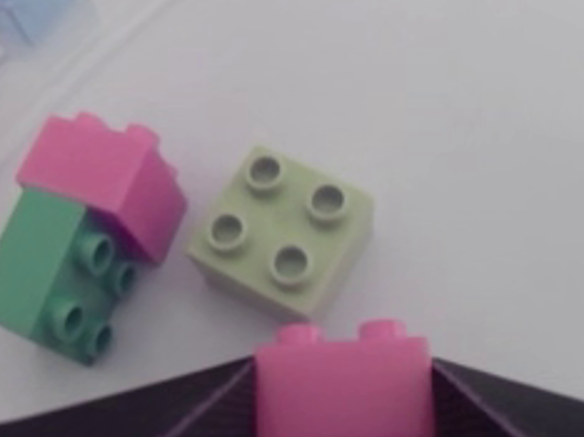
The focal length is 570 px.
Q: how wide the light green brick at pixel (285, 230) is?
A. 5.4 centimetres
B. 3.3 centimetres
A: B
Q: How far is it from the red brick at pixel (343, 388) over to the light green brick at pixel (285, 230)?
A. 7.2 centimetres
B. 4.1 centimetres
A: B
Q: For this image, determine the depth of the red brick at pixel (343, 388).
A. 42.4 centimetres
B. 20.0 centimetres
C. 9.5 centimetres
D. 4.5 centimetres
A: C
